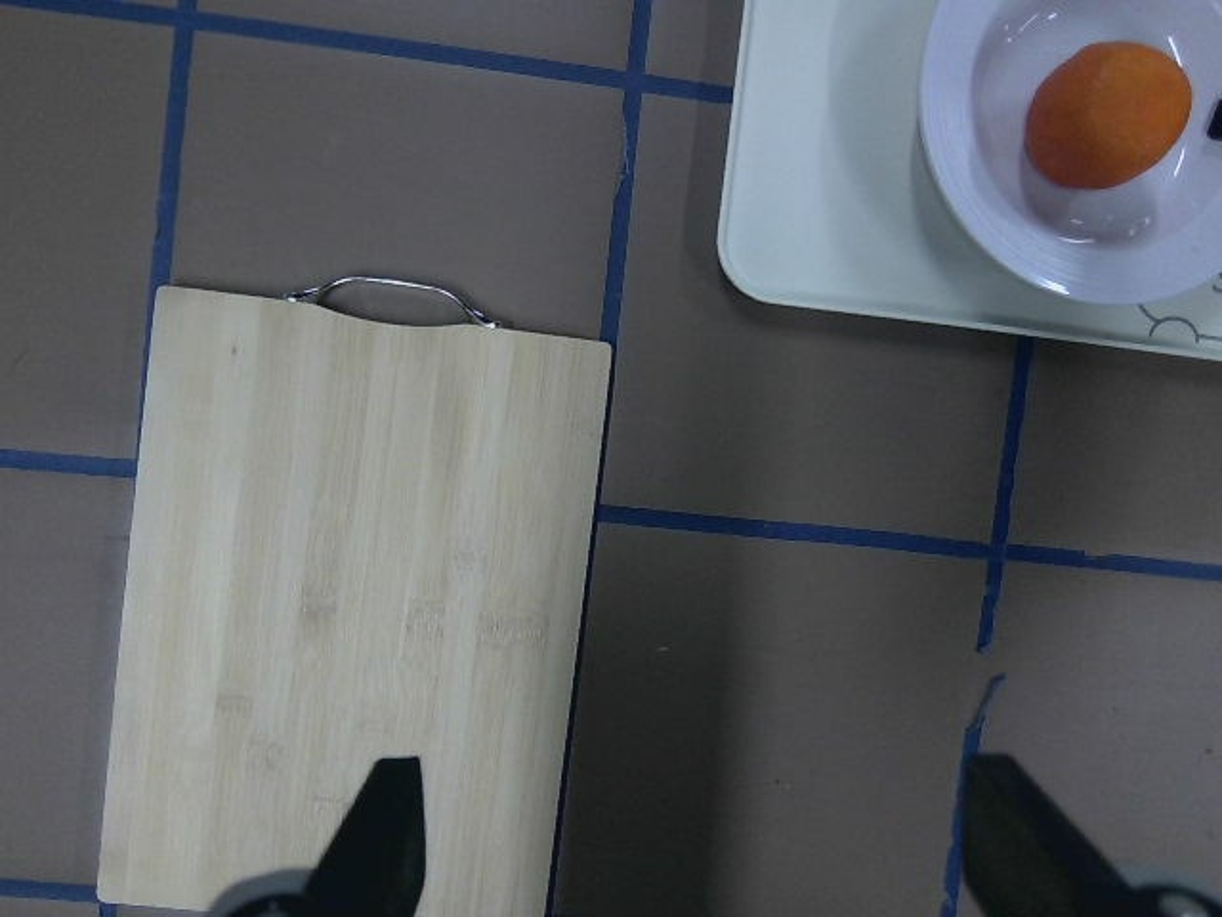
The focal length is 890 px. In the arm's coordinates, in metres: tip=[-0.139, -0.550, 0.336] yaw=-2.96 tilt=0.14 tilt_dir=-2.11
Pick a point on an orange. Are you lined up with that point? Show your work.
Orange: at (1110, 113)
Going straight down, the gripper lands at: (588, 561)
Offset right in the image ≈ 0.261 m
Offset up in the image ≈ 0.225 m
Image right, in the arm's axes = (cos(yaw), sin(yaw)) = (cos(-2.96), sin(-2.96)) = (-0.984, -0.181)
Image up, in the arm's axes = (-sin(yaw), cos(yaw)) = (0.181, -0.984)
Move = offset right · image right + offset up · image up = 0.261 · (-0.984, -0.181) + 0.225 · (0.181, -0.984) = (-0.216, -0.269) m
New position = tip + move = (-0.139, -0.550) + (-0.216, -0.269) = (-0.355, -0.819) m
Length of the move = √((-0.216)² + (-0.269)²) = 0.345 m
Lined up (within 0.02 m)? 0.345 ≥ 0.02, so no
